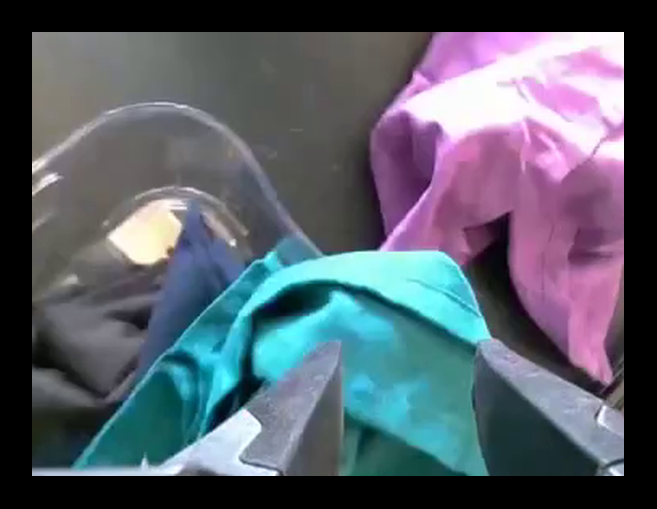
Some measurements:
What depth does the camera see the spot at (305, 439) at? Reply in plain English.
67 mm or so.

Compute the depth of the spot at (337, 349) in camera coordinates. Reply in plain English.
Estimated at 99 mm.

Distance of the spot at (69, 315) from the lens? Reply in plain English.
Depth: 234 mm.

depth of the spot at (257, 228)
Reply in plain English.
It's about 272 mm away.

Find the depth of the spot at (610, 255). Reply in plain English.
The depth is 300 mm.

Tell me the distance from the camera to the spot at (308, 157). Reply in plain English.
The camera is 280 mm from the spot at (308, 157).

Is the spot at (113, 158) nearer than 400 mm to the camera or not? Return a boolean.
True

